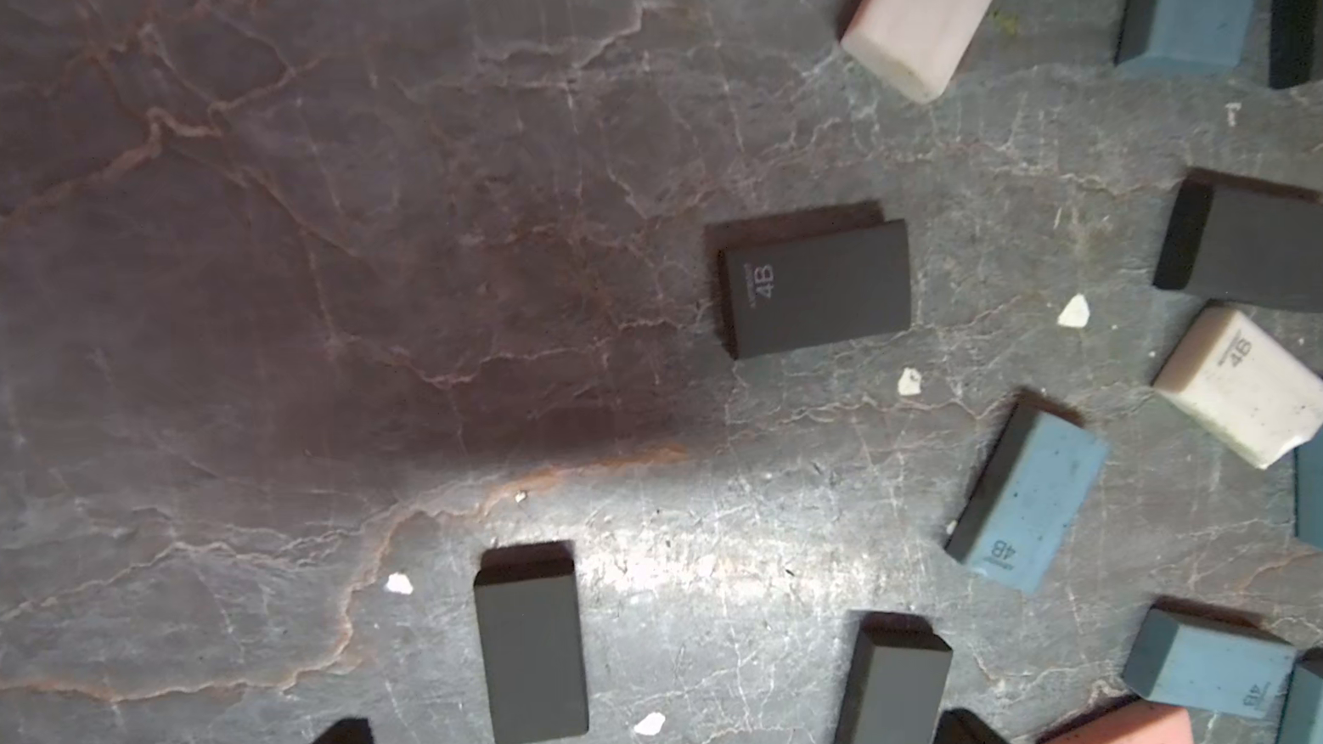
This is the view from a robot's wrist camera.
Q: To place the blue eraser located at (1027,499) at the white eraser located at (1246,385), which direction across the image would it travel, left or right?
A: right
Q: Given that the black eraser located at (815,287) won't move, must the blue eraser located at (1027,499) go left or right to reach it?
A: left
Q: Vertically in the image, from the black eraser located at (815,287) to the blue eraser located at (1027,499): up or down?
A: down
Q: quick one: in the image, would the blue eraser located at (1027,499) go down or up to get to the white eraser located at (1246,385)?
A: up
